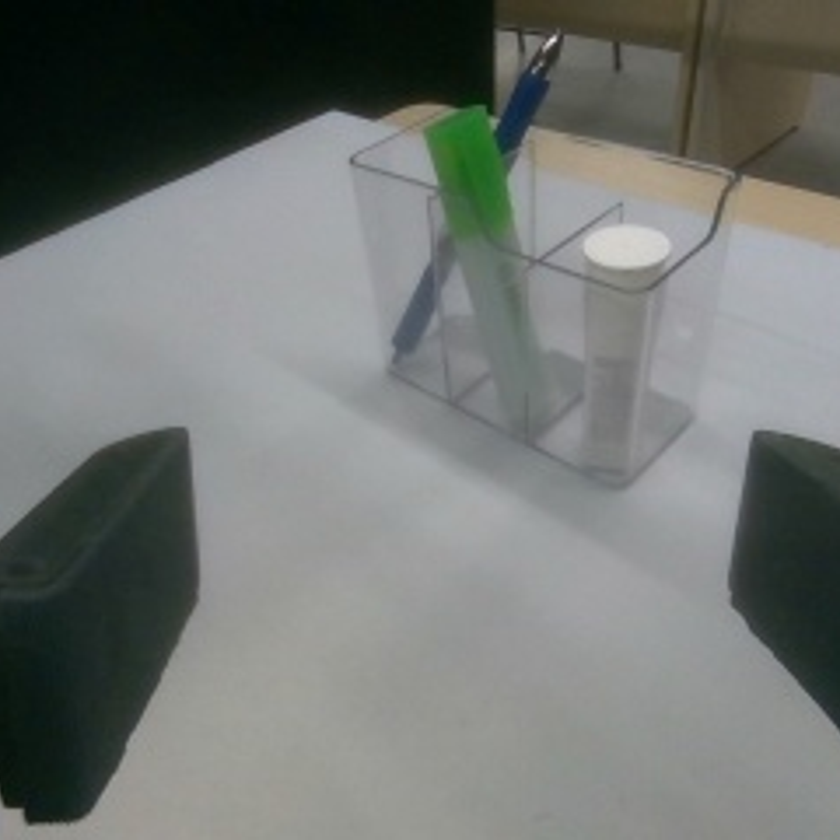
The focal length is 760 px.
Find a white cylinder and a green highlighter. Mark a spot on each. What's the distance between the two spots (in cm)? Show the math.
White cylinder: pixel (624, 250), depth ≈ 23.4 cm
Green highlighter: pixel (460, 134), depth ≈ 25.3 cm
Difference across the image ≈ 6.5 cm
Depth difference = 25.3 − 23.4 = 1.9 cm
Straight-line distance = √(difference across the image² + depth difference²) = √(6.5² + 1.9²) = 6.8 cm
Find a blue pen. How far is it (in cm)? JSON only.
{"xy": [533, 85], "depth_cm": 27.6}
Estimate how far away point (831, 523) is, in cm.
8.1
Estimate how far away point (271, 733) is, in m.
0.227
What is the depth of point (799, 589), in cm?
8.6
